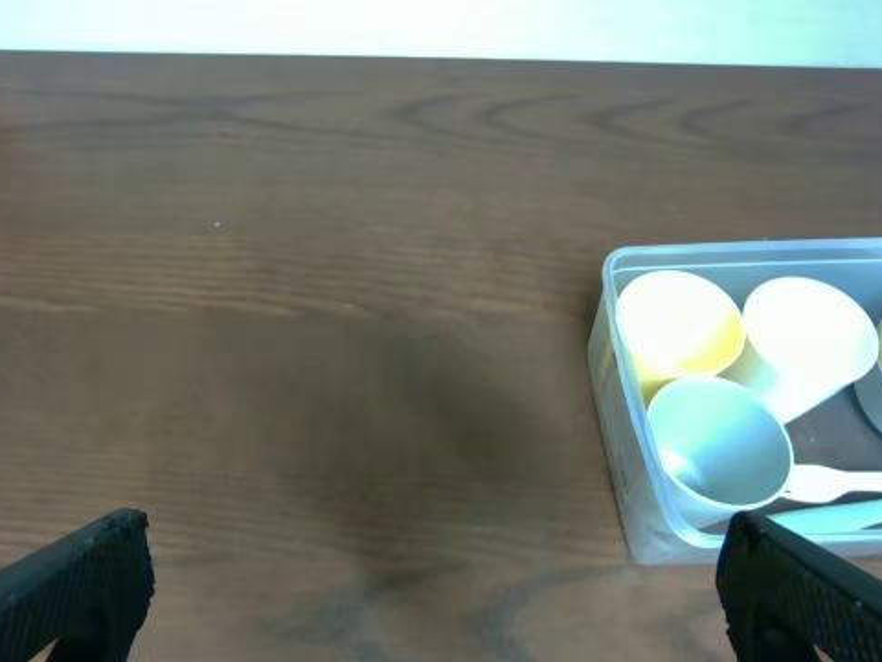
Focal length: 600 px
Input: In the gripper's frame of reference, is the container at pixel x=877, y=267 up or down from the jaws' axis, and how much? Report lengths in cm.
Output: 6.4 down
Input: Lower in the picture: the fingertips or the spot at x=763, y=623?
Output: the spot at x=763, y=623
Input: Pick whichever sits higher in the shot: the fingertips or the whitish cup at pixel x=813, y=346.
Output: the whitish cup at pixel x=813, y=346
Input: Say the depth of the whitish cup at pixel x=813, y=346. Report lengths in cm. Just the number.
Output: 34.9
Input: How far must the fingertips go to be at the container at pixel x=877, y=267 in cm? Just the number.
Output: 43.5
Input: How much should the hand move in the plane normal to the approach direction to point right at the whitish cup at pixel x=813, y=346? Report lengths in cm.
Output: 22.7 right, 8.9 down
